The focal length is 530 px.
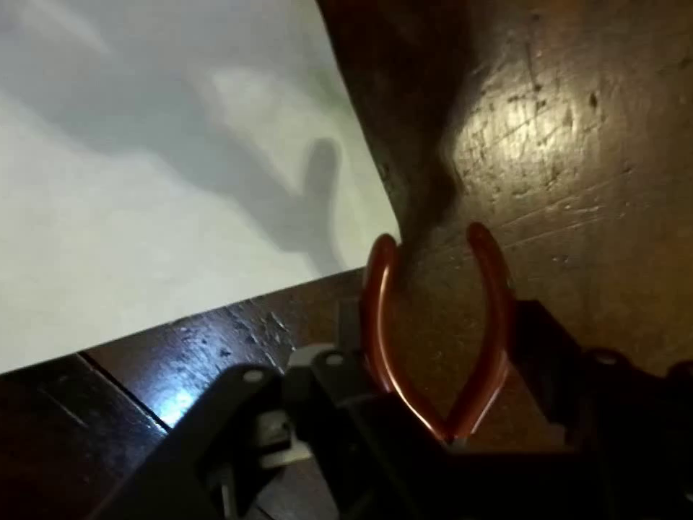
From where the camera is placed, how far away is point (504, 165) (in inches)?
7.04

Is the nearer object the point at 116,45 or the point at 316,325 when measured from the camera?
the point at 116,45

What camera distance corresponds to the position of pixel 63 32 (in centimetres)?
13.9

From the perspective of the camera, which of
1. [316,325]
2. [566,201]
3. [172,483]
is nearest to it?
[172,483]

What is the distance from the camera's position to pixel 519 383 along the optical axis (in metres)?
0.256

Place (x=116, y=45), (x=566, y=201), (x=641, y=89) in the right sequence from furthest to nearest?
(x=566, y=201), (x=641, y=89), (x=116, y=45)

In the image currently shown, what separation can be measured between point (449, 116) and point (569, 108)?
3.8 centimetres

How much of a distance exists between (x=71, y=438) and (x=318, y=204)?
6.80 inches

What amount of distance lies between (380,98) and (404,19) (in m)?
0.023

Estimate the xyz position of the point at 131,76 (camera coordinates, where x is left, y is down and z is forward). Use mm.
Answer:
(60, -51, 148)

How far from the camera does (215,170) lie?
0.169 meters

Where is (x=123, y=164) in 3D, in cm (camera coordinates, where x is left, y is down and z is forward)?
(6.9, -3.0, 16.4)

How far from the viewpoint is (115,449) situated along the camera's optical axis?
25.8 centimetres

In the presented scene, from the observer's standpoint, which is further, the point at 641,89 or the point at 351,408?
the point at 641,89

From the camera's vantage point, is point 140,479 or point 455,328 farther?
point 455,328

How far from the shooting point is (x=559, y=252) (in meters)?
0.205

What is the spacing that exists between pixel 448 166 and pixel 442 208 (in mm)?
17

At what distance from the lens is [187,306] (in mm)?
203

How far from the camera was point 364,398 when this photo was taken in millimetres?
102

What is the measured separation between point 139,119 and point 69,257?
0.200 feet

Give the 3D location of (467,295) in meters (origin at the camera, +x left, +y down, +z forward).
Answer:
(-0.049, 0.015, 0.216)

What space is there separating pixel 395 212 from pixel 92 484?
21.9 cm

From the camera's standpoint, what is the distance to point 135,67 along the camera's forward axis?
0.146 meters
